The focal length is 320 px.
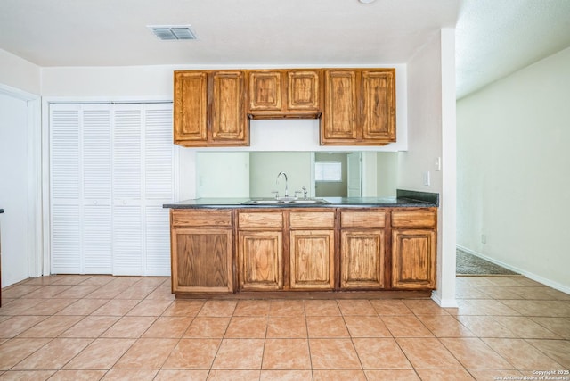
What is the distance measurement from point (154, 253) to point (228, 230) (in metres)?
1.31

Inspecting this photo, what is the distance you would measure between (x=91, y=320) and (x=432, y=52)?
12.5ft

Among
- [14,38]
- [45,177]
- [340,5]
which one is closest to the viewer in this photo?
[340,5]

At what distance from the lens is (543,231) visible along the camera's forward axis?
3.56 m

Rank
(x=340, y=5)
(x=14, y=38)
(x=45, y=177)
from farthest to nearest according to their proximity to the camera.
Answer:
(x=45, y=177) → (x=14, y=38) → (x=340, y=5)

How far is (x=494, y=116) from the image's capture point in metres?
4.34

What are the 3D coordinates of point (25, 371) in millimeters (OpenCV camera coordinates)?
(-1543, 1075, 1916)

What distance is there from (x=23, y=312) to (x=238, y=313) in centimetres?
185

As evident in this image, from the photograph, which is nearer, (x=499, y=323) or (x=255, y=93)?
(x=499, y=323)

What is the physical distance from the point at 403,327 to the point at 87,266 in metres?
3.56

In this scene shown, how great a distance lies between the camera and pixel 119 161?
3.80 m

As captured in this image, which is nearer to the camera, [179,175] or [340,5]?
[340,5]

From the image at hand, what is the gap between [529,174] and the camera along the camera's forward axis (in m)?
3.75

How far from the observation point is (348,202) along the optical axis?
3174 millimetres

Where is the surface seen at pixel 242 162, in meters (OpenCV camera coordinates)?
(-0.51, -0.34, 3.92)

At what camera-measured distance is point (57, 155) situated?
382 centimetres

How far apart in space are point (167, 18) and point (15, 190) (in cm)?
264

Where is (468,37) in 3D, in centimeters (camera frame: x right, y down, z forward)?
(169, -141, 298)

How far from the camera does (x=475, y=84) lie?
4387 mm

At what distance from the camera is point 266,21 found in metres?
2.70

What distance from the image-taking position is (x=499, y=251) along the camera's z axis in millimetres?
4305

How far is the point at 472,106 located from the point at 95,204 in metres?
5.37

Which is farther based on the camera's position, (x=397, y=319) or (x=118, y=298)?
(x=118, y=298)
